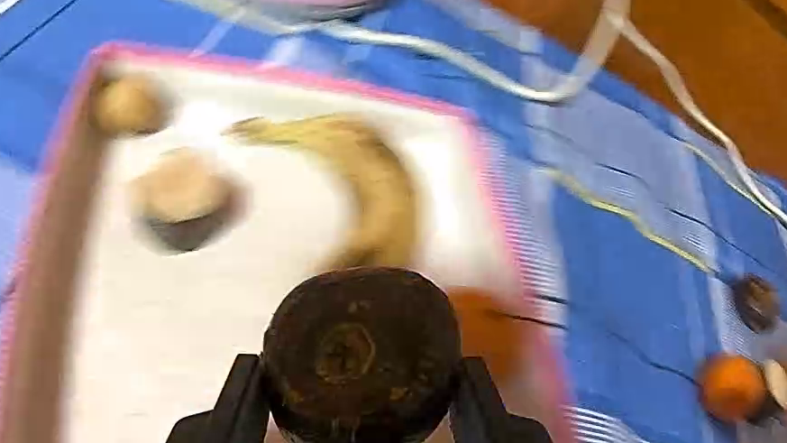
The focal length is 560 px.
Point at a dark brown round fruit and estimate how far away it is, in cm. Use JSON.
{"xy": [359, 349], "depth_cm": 10.8}
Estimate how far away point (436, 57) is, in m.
0.36
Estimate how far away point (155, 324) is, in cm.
18.5
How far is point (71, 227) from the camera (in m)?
0.19
